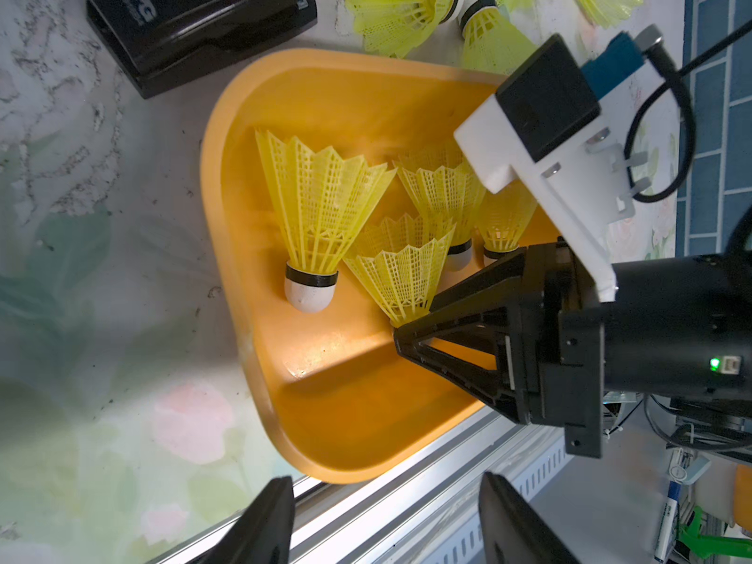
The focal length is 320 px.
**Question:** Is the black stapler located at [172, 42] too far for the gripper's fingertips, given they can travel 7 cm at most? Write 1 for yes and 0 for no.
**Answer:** 1

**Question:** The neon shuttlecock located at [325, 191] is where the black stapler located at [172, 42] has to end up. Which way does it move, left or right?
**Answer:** right

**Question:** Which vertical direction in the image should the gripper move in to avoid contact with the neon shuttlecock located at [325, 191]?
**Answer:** down

